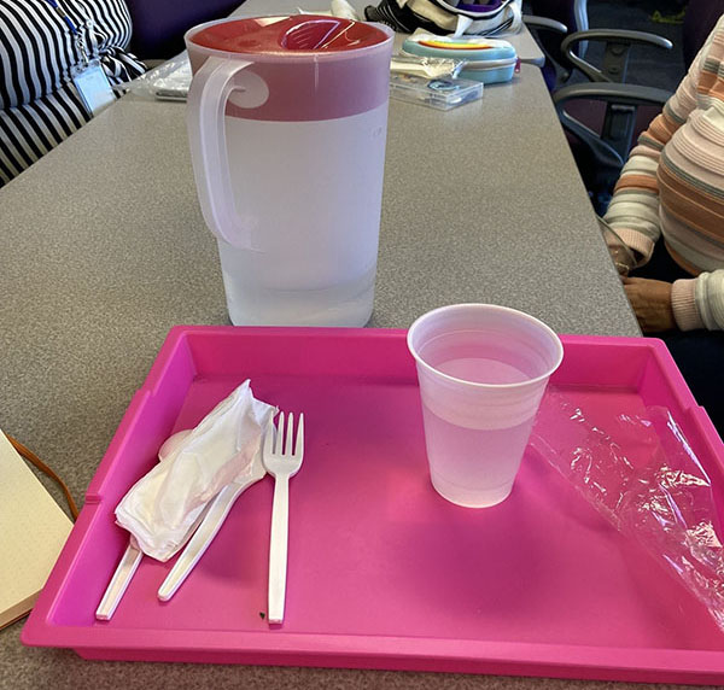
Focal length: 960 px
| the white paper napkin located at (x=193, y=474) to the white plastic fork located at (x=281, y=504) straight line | 6.0 centimetres. |
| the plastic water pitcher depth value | 65.3 centimetres. |
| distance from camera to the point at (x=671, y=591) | 58.4 centimetres. |
